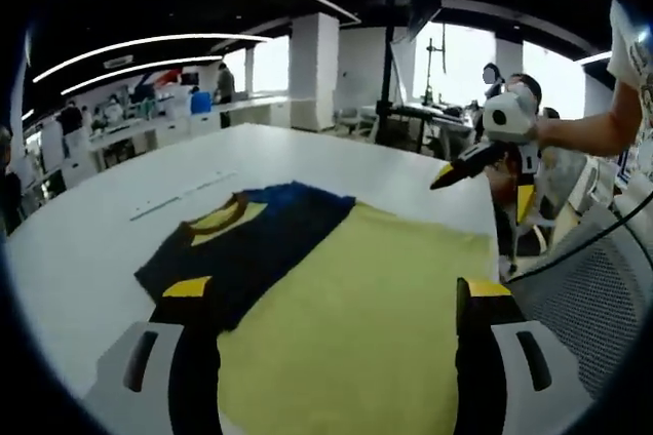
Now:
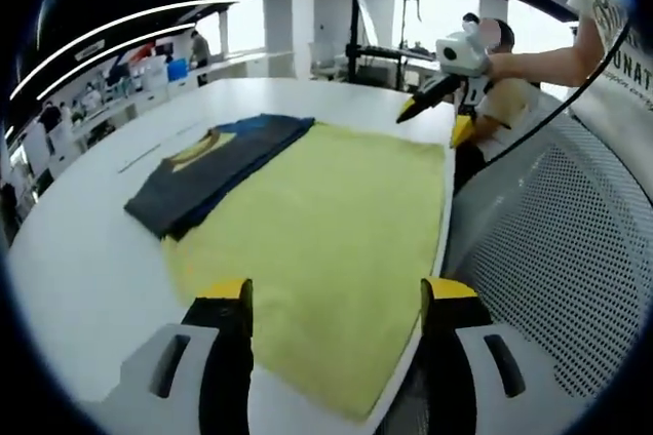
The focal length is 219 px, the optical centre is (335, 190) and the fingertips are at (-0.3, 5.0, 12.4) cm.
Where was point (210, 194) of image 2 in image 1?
[243, 294]
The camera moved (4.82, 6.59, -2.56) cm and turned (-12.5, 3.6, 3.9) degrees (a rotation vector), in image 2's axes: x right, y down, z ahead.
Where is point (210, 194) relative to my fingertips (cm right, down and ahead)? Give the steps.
Match in image 1: (243, 294)
Lens distortion: too large to triangulate
Depth by eye ≈ 23.4 cm
Right of the camera ≈ -15.1 cm
Down from the camera ≈ 0.5 cm
From the fingertips = (right, down, depth) - fingertips = (-15.1, 0.5, 23.4) - (-0.3, 5.0, 12.4) = (-14.8, -4.5, 11.0) cm
Between the fingers? no
